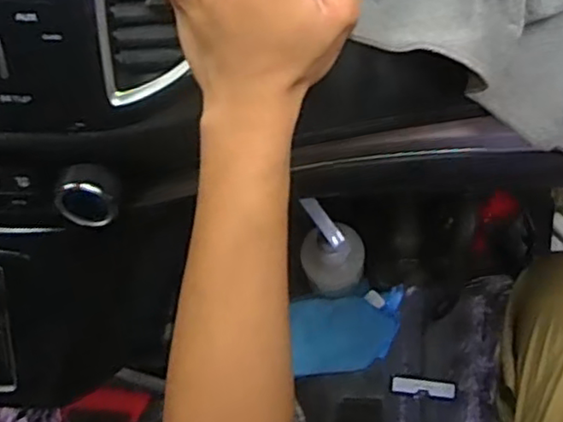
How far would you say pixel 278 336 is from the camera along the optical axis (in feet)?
1.150

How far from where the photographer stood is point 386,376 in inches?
37.38

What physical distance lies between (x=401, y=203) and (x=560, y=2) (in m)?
0.505

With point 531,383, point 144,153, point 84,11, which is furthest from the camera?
point 531,383

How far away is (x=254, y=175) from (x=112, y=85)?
0.110 meters

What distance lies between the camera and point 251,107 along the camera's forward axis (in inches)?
13.49

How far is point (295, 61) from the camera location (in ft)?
1.093

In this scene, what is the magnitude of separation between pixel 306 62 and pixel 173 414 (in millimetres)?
197

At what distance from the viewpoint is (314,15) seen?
32.4cm

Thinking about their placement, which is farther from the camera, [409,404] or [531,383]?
[409,404]

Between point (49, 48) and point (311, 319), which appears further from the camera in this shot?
point (311, 319)

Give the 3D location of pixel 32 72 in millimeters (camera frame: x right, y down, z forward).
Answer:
(-143, -81, 381)

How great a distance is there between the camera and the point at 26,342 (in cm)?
53.4

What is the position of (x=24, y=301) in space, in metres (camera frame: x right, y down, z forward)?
(-0.198, 0.070, 0.519)

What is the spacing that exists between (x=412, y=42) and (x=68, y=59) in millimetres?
197

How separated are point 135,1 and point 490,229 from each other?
29.52 inches

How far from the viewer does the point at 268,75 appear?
33.5cm

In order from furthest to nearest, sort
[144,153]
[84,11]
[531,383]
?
[531,383] > [144,153] > [84,11]

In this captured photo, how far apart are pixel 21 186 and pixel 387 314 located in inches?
24.95

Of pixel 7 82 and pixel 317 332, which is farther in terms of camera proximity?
pixel 317 332

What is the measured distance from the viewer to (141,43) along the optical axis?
38.7 cm

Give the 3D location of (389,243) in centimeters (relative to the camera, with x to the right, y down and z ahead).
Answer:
(14.6, 4.4, 83.5)

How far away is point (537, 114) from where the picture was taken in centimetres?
37.3
